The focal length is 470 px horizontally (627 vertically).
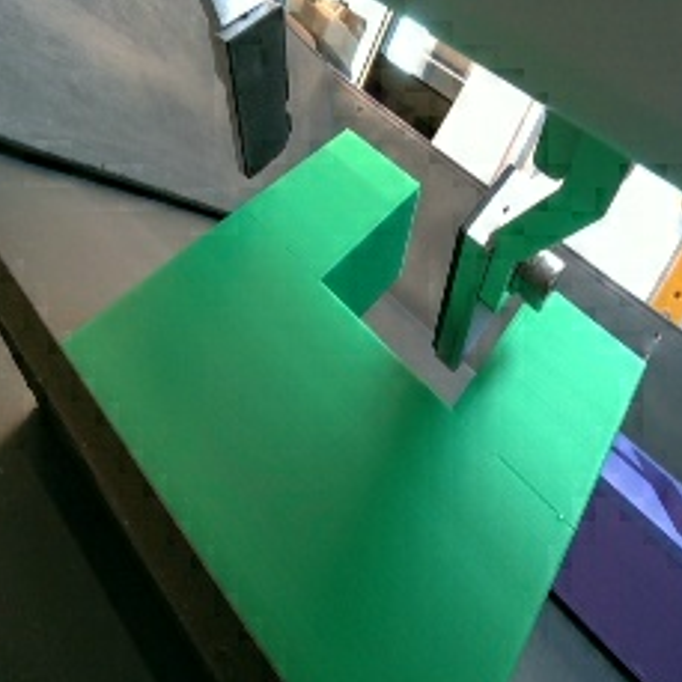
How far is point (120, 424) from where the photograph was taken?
0.094 metres

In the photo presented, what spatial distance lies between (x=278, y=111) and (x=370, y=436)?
0.096m

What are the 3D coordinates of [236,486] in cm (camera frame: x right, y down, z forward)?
(-2.0, 2.1, 9.0)

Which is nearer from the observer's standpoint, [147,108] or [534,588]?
[534,588]

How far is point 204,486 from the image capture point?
0.090m

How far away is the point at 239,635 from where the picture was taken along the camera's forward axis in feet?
0.221

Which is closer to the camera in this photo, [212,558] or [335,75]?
[212,558]

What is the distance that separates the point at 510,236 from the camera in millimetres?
100

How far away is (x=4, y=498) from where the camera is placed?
102 mm

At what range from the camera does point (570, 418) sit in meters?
0.109

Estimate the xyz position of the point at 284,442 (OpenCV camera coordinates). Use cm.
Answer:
(-1.2, 1.6, 9.6)

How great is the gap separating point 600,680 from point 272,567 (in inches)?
7.62

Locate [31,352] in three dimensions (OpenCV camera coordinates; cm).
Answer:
(-5.8, 0.2, 8.4)

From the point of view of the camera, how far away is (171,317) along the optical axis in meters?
0.108

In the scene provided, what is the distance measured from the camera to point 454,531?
0.295 ft

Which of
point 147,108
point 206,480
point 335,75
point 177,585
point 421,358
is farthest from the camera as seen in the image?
point 335,75

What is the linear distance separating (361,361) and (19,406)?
94 mm

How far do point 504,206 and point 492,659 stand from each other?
0.072m

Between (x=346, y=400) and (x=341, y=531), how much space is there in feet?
0.073

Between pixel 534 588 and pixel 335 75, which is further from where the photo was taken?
pixel 335 75

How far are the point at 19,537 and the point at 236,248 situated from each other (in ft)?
0.228

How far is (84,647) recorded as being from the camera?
0.297 feet

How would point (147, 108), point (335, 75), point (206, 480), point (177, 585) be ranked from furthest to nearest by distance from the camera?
1. point (335, 75)
2. point (147, 108)
3. point (206, 480)
4. point (177, 585)
